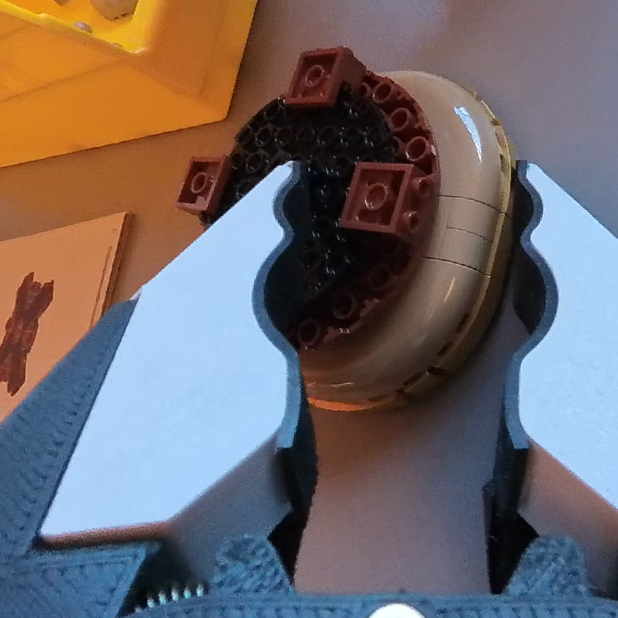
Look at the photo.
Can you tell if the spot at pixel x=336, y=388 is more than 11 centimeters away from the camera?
Yes.
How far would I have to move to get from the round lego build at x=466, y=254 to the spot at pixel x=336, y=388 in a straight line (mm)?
Around 45 millimeters.
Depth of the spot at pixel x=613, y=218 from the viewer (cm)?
Around 13.2 centimeters.
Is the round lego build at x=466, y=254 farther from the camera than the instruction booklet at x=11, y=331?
No.
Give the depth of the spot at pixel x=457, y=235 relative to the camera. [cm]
Around 13.4 centimeters.
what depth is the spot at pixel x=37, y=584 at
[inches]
Around 2.7 inches.
